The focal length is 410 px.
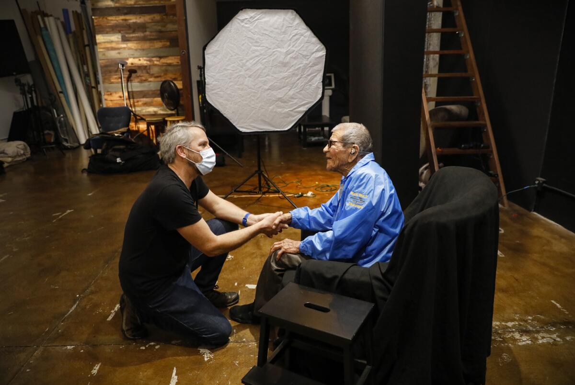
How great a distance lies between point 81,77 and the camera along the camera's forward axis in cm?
845

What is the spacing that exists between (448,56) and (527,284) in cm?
356

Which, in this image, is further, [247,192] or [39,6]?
[39,6]

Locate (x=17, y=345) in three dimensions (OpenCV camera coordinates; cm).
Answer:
(-145, 82, 221)

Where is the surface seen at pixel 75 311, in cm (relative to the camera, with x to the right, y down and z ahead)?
(-130, 73, 251)

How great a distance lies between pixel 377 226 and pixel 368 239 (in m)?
0.07

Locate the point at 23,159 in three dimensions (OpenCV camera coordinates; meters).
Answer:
(-4.40, -0.55, 6.82)

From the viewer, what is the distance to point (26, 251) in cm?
337

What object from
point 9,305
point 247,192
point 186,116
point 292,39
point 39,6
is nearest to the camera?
point 9,305

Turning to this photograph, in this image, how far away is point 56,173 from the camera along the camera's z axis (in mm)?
6031

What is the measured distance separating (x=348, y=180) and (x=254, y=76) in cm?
207

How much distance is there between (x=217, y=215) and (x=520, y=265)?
2168 mm

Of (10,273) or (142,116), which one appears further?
(142,116)

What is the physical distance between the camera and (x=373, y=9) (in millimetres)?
3441

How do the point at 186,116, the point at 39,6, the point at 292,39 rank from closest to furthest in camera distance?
the point at 292,39
the point at 186,116
the point at 39,6

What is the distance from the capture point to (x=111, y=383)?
1.89 meters

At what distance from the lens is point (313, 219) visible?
89.4 inches

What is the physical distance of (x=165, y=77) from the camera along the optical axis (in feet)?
26.5

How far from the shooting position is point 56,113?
8.24 m

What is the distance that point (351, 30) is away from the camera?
4.17 meters

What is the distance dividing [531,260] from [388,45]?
1.97m

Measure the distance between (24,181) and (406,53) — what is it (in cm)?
518
